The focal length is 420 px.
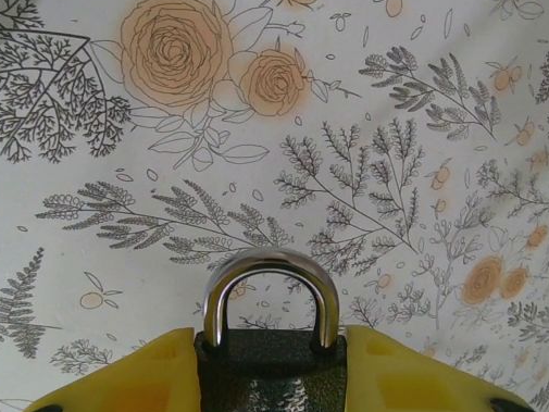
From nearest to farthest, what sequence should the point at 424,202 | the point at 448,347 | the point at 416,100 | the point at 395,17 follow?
1. the point at 395,17
2. the point at 416,100
3. the point at 424,202
4. the point at 448,347

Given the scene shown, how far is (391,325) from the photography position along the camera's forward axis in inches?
10.71

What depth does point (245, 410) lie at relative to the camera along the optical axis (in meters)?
0.09

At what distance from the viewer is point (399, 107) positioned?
0.21 metres

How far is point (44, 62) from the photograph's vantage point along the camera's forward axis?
0.13m

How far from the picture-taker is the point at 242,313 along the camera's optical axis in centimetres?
21.1

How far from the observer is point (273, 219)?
197mm

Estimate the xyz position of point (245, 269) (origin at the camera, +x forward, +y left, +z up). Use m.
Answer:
(0.083, 0.006, -0.012)

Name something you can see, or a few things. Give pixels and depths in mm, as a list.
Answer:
- dark grey padlock (270, 400): 84 mm
- chrome shackle (270, 262): 82 mm

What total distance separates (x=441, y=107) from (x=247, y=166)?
0.364 ft

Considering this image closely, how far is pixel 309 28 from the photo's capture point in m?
0.17

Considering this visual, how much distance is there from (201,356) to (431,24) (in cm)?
18.3

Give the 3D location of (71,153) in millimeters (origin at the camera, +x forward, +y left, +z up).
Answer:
(147, 71, 18)

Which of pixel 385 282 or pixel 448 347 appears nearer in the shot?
pixel 385 282

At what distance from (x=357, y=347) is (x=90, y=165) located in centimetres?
11.5

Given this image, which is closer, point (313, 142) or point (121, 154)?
point (121, 154)

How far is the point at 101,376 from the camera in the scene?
0.07 metres

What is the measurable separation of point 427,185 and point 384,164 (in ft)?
0.12
